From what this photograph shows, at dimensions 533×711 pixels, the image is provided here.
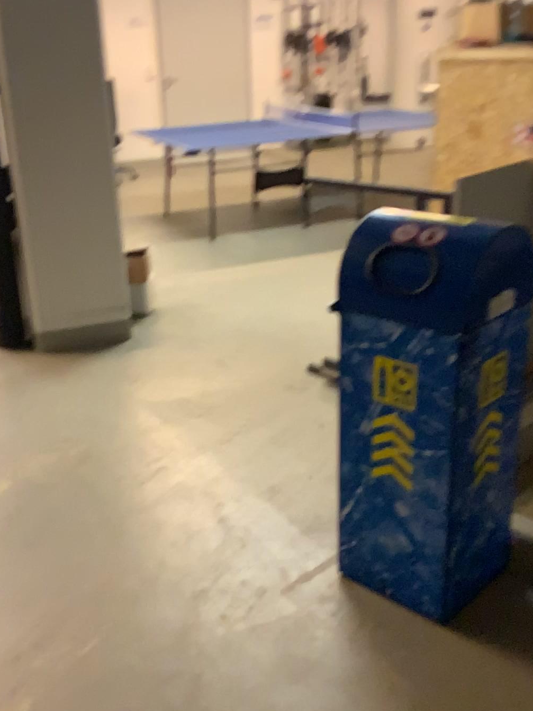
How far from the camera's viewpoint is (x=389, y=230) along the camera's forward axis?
2156 millimetres

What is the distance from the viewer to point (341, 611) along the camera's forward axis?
238 centimetres

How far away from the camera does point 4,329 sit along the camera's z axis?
4.37 metres

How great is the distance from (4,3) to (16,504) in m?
2.27

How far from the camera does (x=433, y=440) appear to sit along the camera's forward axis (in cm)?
214

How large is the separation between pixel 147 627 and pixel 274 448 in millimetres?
1131

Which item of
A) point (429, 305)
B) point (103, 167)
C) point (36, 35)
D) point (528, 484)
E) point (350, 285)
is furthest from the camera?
point (103, 167)

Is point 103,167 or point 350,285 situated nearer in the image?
point 350,285

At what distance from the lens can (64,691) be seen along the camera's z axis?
6.95ft

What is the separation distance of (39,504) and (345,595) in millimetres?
1186

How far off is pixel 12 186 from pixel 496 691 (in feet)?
10.3

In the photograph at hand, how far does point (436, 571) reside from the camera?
225 cm

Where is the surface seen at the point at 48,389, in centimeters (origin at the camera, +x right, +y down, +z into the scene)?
(-105, 16, 397)

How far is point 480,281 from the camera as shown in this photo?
6.74 ft

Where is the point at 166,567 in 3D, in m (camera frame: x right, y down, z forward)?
(-0.31, 0.66, 2.60)

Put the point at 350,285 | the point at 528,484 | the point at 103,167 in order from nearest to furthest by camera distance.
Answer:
1. the point at 350,285
2. the point at 528,484
3. the point at 103,167

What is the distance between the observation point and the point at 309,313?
494cm

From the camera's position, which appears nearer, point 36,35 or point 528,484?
point 528,484

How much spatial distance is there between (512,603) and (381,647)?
0.44 meters

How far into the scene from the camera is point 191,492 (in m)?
3.04

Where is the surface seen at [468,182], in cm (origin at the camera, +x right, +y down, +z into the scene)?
(87, -74, 357)

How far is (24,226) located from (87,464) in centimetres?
144
